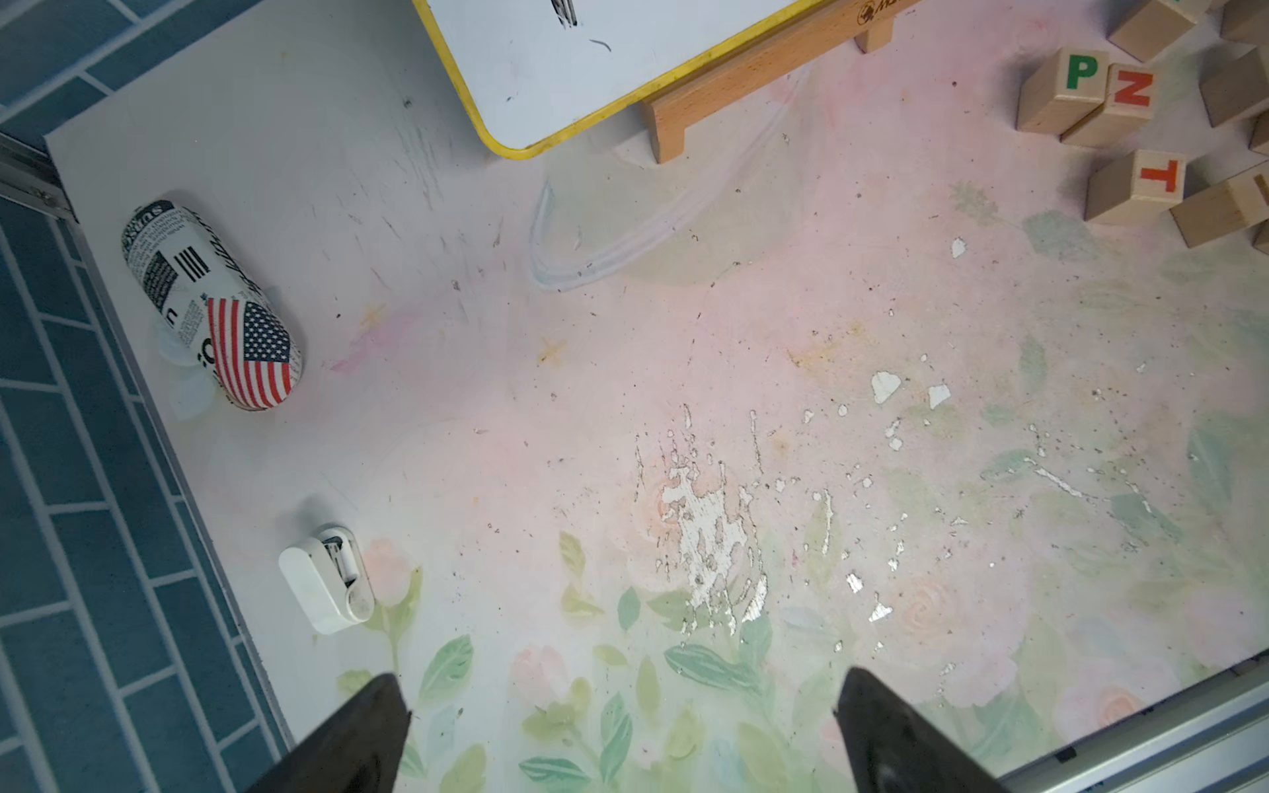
Of the flag-printed pouch and the wooden block near [1064, 92], how many sit further right in the photo than the wooden block near [1064, 92]: one or none? -> None
If a visual-servo error is the flag-printed pouch's pixel position minus the wooden block near [1064, 92]'s, does the x part of that error point right or left? -> Left
In a Cartesian frame with y pointing up over the image, would subtracting the y of the flag-printed pouch from the y of the wooden block near [1064, 92] give a positive or negative number? -> Positive
